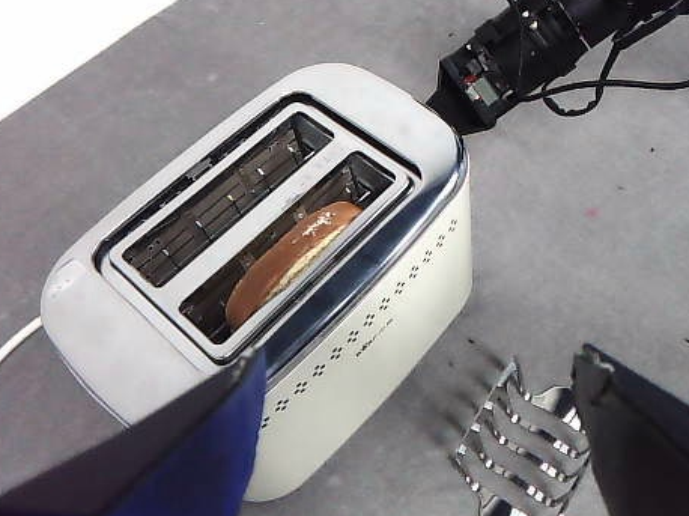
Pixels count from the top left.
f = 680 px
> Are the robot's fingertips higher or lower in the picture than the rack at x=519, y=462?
higher
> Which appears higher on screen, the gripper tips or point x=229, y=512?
the gripper tips
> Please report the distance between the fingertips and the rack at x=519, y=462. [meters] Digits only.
0.385
